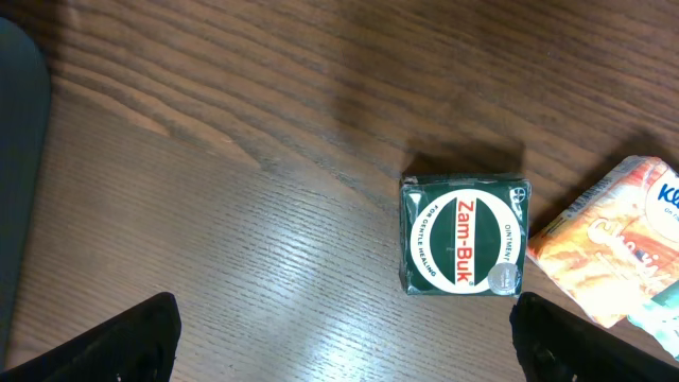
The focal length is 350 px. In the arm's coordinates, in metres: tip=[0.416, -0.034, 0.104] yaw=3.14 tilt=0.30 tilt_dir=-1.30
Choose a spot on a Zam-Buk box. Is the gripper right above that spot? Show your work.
Zam-Buk box: at (465, 233)
Going straight down, the gripper lands at: (356, 217)
Gap right in the picture ≈ 0.056 m
Gap up in the picture ≈ 0.000 m
Picture right, in the arm's axes = (cos(yaw), sin(yaw)) = (cos(3.14), sin(3.14)) = (-1.000, 0.002)
Picture up, in the arm's axes = (-sin(yaw), cos(yaw)) = (-0.002, -1.000)
Move = gap right × picture right + gap up × picture up = 0.056 × (-1.000, 0.002) + 0.000 × (-0.002, -1.000) = (-0.056, 0.000) m
New position = tip + move = (0.416, -0.034) + (-0.056, 0.000) = (0.360, -0.034) m
Length of the move = √((-0.056)² + 0.000²) = 0.056 m
Lined up (within 0.02 m)? 0.056 ≥ 0.02, so no
